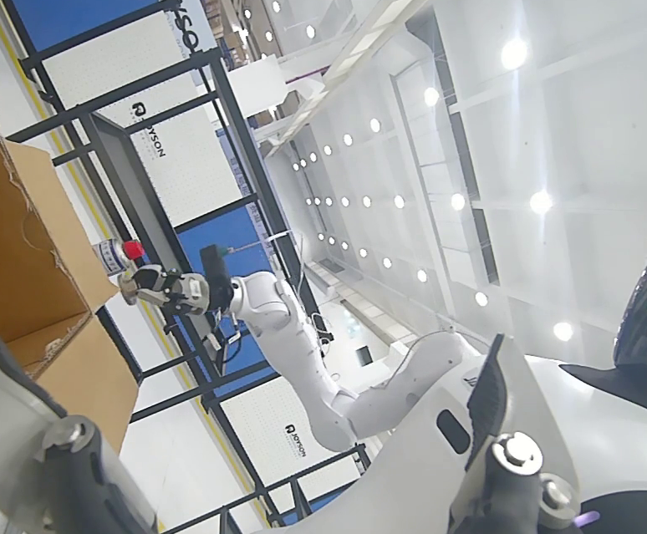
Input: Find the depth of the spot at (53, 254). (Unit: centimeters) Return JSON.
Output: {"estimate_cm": 47}
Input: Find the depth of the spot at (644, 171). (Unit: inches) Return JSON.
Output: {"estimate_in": 176}
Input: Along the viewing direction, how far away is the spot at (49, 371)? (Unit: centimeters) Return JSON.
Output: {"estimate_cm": 33}
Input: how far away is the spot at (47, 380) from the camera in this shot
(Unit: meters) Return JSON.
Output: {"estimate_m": 0.32}
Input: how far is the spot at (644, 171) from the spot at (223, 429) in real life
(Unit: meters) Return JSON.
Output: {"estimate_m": 5.08}
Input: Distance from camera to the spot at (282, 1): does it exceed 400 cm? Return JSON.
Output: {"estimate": true}
